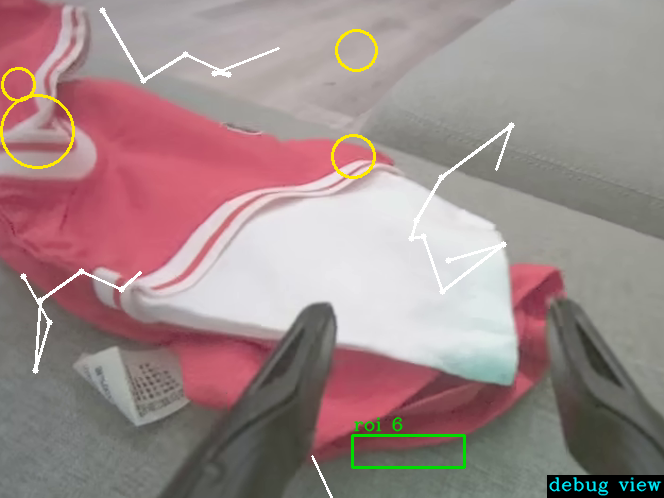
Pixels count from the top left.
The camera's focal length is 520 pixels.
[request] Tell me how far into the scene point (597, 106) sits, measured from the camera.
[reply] I'd say 50.0 centimetres.
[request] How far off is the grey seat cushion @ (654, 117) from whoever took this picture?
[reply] 49.1 centimetres or so.
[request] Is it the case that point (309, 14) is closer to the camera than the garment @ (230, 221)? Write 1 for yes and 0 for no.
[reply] 0
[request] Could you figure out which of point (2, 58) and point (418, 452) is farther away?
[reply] I think point (2, 58).
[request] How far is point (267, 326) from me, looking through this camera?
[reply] Depth: 16.2 centimetres.
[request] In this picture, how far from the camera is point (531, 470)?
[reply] Point (531, 470) sits about 16.2 centimetres away.
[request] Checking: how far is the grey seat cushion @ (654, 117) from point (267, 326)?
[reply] It's about 50.5 centimetres.
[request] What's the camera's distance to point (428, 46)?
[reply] Its depth is about 177.6 centimetres.
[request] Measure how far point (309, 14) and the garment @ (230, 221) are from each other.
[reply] Roughly 185.1 centimetres in a straight line.
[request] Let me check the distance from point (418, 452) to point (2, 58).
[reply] Around 28.8 centimetres.
